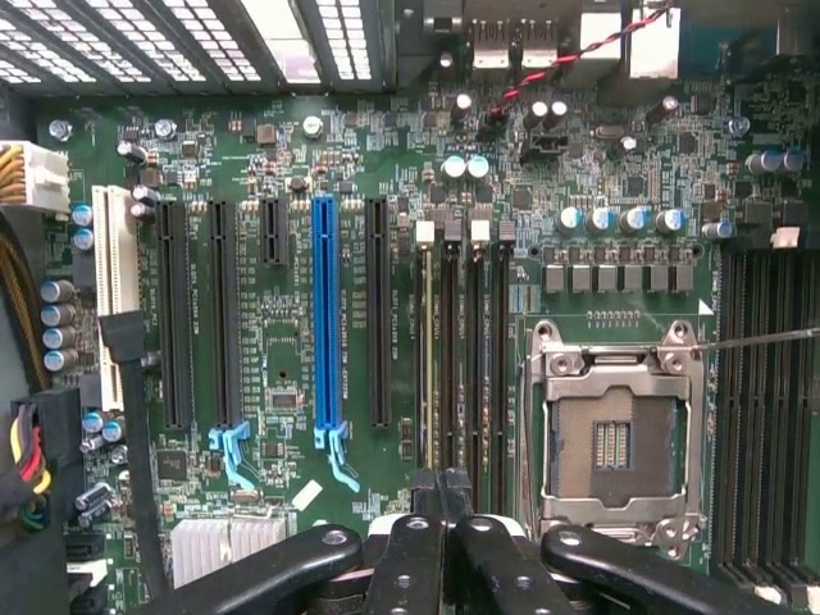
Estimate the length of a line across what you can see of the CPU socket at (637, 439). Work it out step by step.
True size ~ 6.7 cm
Edge pixels: (543, 439), (702, 439)
Apparent size = 702 - 543 = 159 px
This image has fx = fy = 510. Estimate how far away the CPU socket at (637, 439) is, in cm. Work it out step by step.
Depth = focal length * true size / apparent size = 510 * 6.7 / 159 = 21.5 cm
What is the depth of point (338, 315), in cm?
20.3
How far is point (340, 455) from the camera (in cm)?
19.4
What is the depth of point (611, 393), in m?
0.204
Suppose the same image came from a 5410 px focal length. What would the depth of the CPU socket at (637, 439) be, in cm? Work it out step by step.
Depth = focal length * true size / apparent size = 5410 * 6.7 / 159 = 228.0 cm
